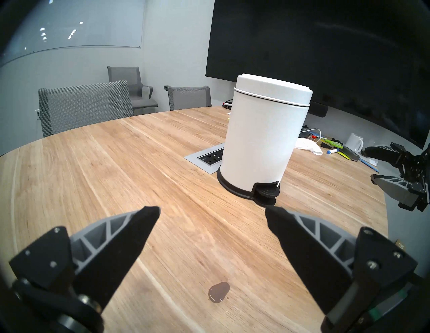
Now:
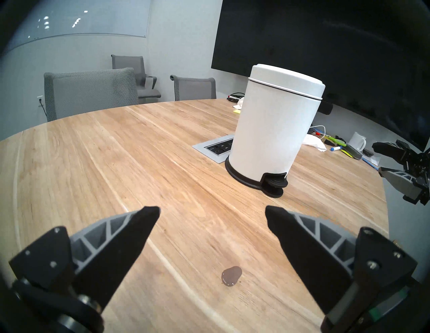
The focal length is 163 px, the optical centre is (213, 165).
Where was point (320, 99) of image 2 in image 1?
[307, 106]
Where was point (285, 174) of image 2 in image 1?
[277, 183]
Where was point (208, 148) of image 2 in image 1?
[201, 158]
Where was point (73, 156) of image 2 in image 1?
[66, 173]
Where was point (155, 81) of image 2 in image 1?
[151, 90]
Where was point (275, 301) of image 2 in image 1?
[263, 316]
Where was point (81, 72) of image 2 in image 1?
[75, 87]
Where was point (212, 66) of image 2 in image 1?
[207, 75]
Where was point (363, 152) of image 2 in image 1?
[361, 152]
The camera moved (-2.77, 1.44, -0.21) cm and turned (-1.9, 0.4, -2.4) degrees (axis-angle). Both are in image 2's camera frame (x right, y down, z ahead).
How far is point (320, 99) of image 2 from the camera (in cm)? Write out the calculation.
In image 1: (307, 106)
Lens distortion: too large to triangulate
Depth ≈ 30.4 cm
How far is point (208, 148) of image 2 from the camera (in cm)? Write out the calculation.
In image 1: (201, 158)
Lens distortion: small
Without the rotation = (201, 158) rotated by (1.9, -0.4, 2.4) degrees = (200, 152)
Shift in x = 200 - 208 = -8 px, too small to triangulate
Depth ≈ 54.2 cm
